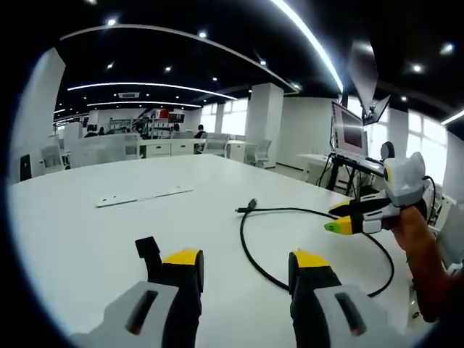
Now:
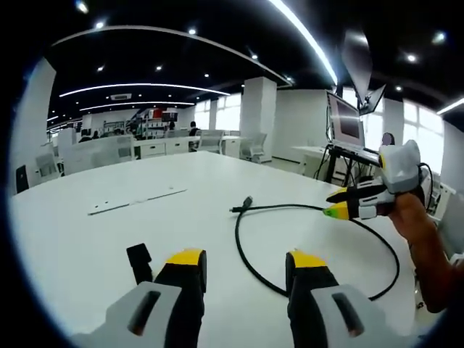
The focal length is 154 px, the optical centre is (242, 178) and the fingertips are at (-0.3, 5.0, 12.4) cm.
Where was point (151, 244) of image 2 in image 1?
[159, 238]
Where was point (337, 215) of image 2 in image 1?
[340, 230]
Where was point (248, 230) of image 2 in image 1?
[253, 230]
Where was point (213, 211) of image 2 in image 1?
[218, 212]
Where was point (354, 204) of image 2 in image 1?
[358, 219]
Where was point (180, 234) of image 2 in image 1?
[187, 231]
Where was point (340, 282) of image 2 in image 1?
[342, 282]
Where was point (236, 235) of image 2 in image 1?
[241, 234]
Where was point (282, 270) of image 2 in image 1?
[285, 269]
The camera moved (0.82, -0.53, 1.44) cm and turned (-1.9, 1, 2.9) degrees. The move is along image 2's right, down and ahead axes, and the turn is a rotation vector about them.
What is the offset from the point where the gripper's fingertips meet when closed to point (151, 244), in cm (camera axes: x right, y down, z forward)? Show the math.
In image 1: (159, 238)
Lens distortion: too large to triangulate
Depth ≈ 19.1 cm
Right of the camera ≈ -14.3 cm
Down from the camera ≈ 10.2 cm
From the fingertips = (right, down, depth) − fingertips = (-14.3, 10.2, 19.1) − (-0.3, 5.0, 12.4) = (-14.0, 5.2, 6.7) cm
Is that point where the fingertips would close? no
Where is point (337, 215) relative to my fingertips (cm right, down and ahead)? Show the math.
In image 1: (340, 230)
Lens distortion: too large to triangulate
Depth ≈ 21.1 cm
Right of the camera ≈ 15.4 cm
Down from the camera ≈ 6.0 cm
From the fingertips = (right, down, depth) − fingertips = (15.4, 6.0, 21.1) − (-0.3, 5.0, 12.4) = (15.7, 1.0, 8.7) cm
Is that point where the fingertips would close? no
